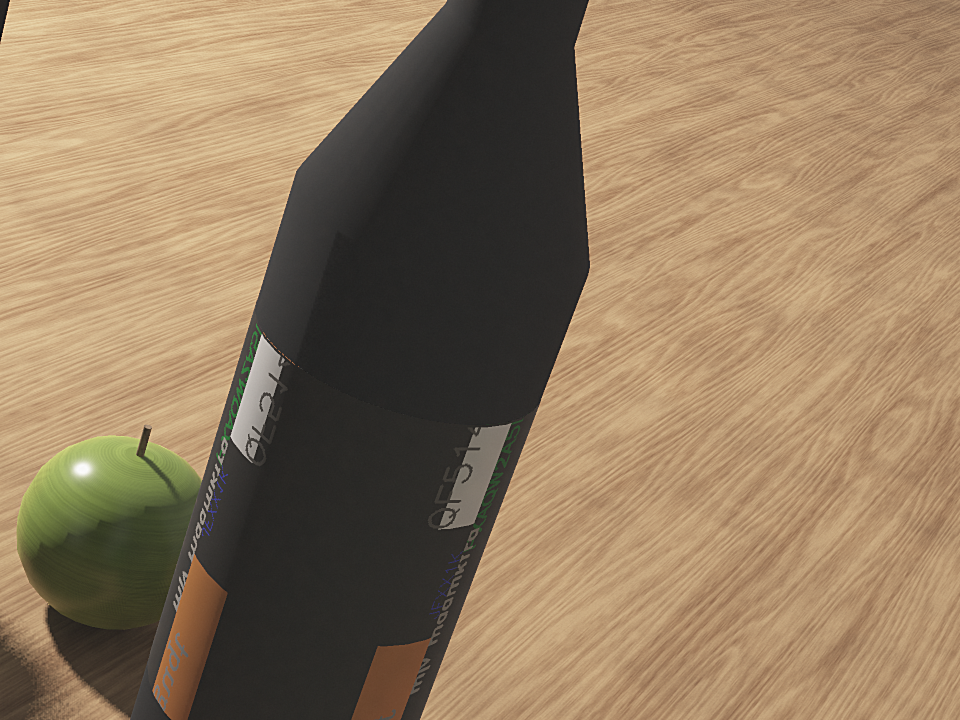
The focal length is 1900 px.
Estimate depth: point (435, 236).
A) 432 mm
B) 106 mm
C) 214 mm
D) 872 mm
A

Kindly provide the distance between point (110, 509) and point (317, 99).
A) 605 mm
B) 303 mm
C) 76 mm
D) 152 mm
A

Need the closer of point (317, 99) and point (482, 208) to the camera.
A) point (482, 208)
B) point (317, 99)
A

what's the real distance point (482, 208) to point (682, 19)
A) 699 mm
B) 2310 mm
C) 4199 mm
D) 1270 mm
D

